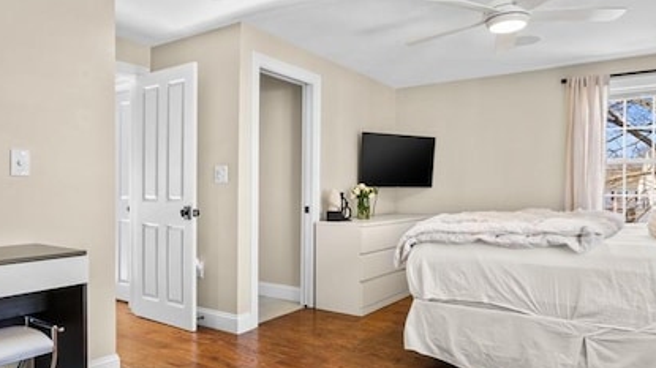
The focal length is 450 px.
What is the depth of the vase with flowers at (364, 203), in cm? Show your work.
Endpoints: (363, 183), (363, 220)
Physical span ≈ 36.8 cm
Span in pixels = 220 - 183 = 37 px
Distance = focal length × physical span / span in pixels = 450 × 36.8 / 37 = 447.6 cm
